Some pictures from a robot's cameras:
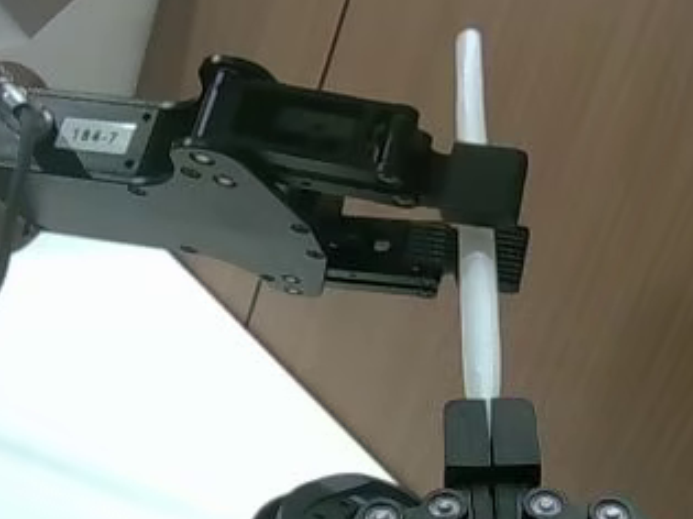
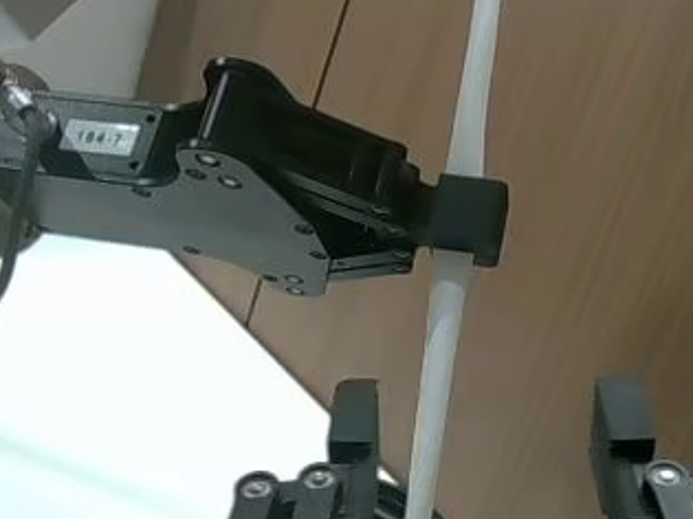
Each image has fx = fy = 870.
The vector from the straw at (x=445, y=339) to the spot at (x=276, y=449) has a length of 39.3 centimeters.
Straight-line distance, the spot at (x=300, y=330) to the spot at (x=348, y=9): 27.4 centimeters.
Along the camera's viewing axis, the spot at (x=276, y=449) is 60.0 centimeters out.
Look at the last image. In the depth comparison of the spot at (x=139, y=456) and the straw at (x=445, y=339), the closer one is the straw at (x=445, y=339).
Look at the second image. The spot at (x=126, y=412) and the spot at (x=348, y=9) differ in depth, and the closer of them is the spot at (x=126, y=412).
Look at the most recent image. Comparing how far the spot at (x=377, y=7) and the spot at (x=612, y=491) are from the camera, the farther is the spot at (x=377, y=7).
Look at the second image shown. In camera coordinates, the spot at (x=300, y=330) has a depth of 73.1 centimeters.
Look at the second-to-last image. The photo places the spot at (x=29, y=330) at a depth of 67.4 centimeters.
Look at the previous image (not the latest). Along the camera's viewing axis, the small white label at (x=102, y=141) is 24.3 centimeters out.
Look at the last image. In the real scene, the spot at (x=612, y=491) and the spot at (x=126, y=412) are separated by 48.6 centimeters, point to point.
